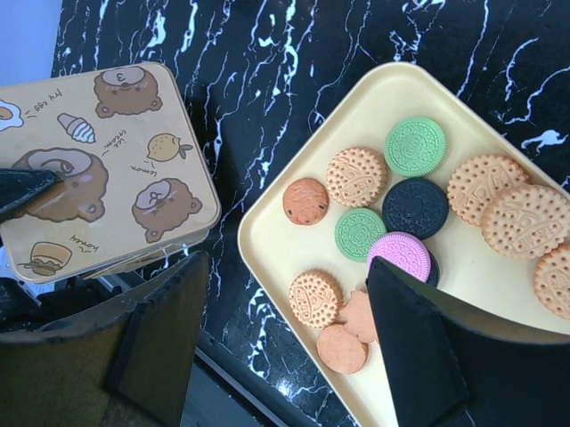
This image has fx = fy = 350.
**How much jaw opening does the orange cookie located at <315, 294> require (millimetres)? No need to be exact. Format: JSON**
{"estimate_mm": 47}

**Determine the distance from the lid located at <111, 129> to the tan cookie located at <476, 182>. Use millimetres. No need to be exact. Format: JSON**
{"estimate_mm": 312}

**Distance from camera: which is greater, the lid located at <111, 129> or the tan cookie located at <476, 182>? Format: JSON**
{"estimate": "lid"}

